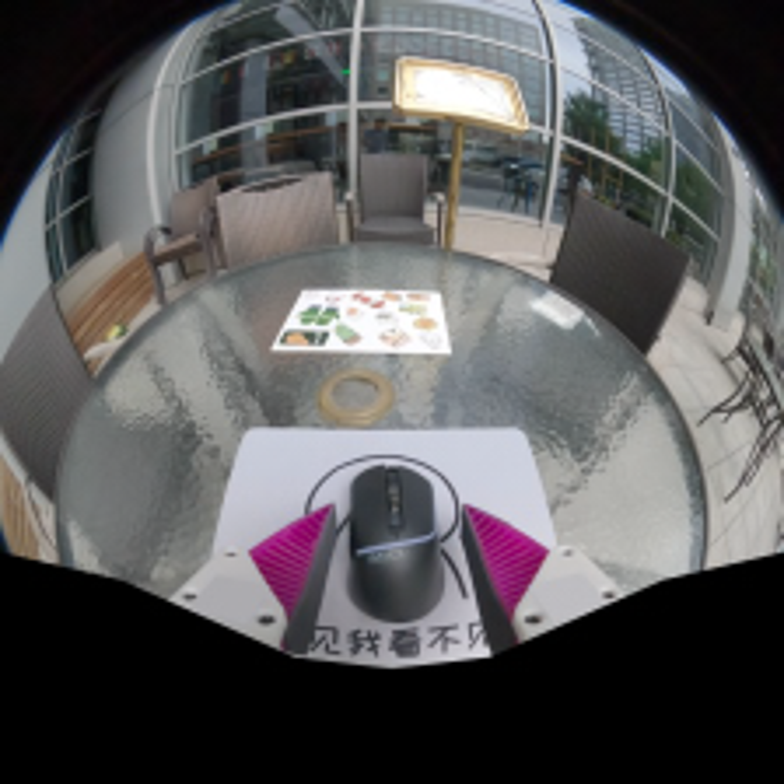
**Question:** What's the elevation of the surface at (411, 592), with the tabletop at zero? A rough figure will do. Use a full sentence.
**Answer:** Measured up from the tabletop, the surface at (411, 592) is at 35 millimeters.

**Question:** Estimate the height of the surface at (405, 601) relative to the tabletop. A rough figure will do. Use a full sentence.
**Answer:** Relative to the tabletop, the height of the surface at (405, 601) is 32 millimeters.

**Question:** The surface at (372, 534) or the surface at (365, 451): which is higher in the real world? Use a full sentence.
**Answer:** Of the surface at (372, 534) and the surface at (365, 451), the surface at (372, 534) is higher.

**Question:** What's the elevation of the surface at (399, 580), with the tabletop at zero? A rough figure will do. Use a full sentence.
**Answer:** Measured up from the tabletop, the surface at (399, 580) is at 40 millimeters.

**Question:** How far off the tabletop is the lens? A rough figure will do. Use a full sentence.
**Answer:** The lens's height over the tabletop is 224 millimeters.

